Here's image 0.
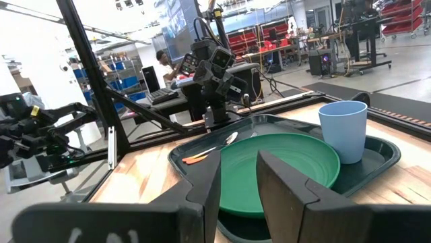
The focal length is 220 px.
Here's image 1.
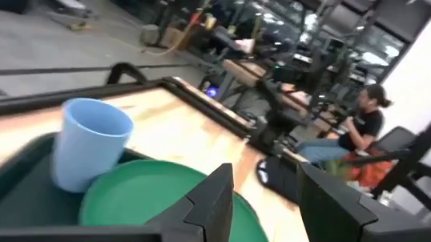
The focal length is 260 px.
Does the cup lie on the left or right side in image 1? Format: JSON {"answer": "left"}
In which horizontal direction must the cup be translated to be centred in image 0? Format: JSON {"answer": "left"}
